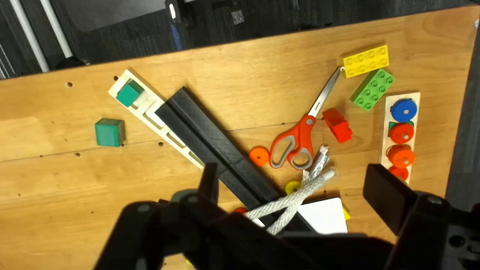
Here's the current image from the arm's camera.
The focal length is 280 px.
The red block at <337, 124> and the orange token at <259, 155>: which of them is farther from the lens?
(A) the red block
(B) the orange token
(B)
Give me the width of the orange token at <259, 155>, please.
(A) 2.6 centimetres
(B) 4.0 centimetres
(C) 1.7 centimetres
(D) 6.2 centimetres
(B)
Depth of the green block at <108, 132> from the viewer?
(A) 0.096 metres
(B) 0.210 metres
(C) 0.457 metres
(C)
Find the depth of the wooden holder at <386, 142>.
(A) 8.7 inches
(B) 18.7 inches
(B)
